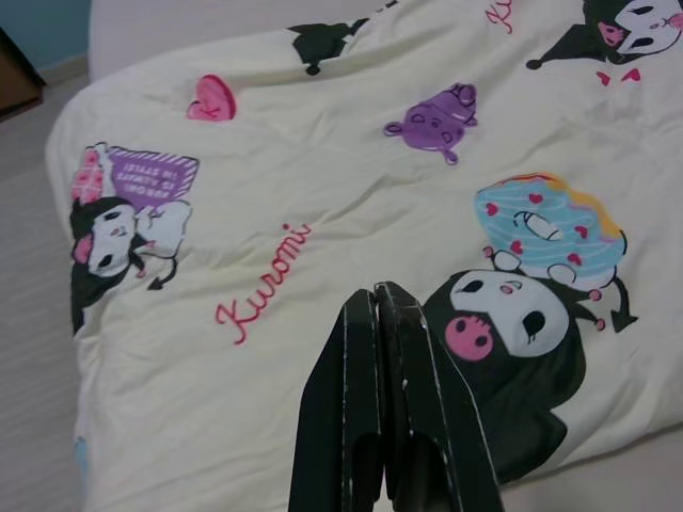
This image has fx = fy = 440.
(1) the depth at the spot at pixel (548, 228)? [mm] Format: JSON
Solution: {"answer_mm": 427}
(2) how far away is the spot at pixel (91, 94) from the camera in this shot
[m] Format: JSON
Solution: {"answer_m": 0.633}
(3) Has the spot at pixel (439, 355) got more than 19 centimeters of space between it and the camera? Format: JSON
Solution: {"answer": false}
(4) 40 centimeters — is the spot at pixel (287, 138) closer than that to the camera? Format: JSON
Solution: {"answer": false}
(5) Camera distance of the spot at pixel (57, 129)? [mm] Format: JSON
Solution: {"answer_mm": 661}
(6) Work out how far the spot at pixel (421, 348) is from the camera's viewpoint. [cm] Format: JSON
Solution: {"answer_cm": 7.9}
